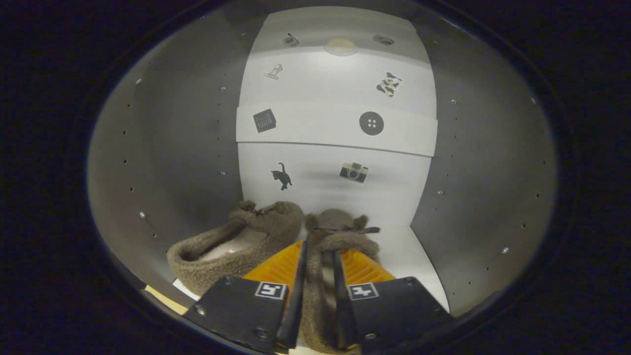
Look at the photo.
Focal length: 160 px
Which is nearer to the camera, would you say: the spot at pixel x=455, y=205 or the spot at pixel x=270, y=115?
spot at pixel x=455, y=205
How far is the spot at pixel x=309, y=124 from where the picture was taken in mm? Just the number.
238
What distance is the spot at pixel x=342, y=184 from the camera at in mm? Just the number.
269
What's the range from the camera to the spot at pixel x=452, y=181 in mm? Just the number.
170
